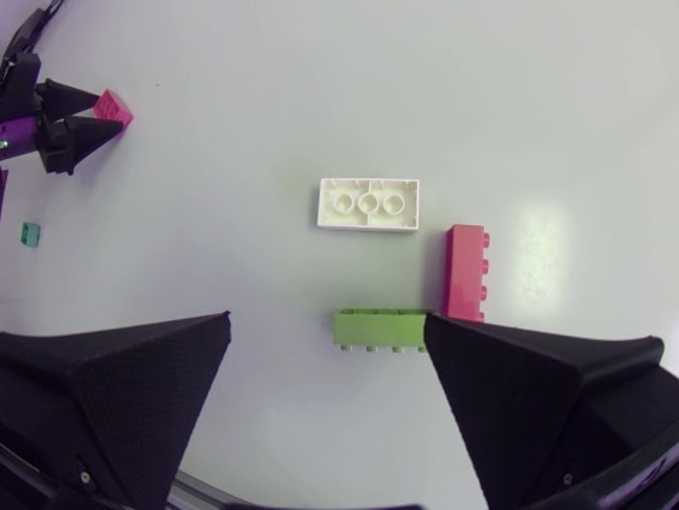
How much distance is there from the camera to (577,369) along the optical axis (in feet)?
0.142

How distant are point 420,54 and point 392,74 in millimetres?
31

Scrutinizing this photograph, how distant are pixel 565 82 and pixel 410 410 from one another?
0.285 meters

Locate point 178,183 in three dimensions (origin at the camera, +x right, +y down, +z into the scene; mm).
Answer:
(-143, -62, 256)

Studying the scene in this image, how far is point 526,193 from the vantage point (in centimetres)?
19.7

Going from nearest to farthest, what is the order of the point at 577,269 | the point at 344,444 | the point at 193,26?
1. the point at 577,269
2. the point at 344,444
3. the point at 193,26

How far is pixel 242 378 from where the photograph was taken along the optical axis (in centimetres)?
23.5

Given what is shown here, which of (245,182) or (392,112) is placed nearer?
(392,112)

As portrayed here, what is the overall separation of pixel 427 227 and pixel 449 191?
0.095ft

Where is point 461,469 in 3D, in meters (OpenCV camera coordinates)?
(0.095, 0.166, 0.195)

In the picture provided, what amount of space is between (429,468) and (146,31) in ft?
1.850

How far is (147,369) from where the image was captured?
6.1 centimetres

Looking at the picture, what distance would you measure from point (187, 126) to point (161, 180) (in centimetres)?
5.6

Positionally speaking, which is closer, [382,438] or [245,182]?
[382,438]

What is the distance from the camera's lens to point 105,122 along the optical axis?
0.768 feet

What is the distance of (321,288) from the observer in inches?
8.84

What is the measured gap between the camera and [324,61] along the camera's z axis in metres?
0.232

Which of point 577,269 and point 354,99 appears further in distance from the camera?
point 354,99

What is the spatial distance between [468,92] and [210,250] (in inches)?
9.35

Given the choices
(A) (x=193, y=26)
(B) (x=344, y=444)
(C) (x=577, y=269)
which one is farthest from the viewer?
(A) (x=193, y=26)

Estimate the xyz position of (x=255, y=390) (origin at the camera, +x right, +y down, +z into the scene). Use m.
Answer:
(-0.065, 0.107, 0.232)

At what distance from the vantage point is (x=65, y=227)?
299 millimetres

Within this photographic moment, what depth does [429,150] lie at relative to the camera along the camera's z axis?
0.697 feet
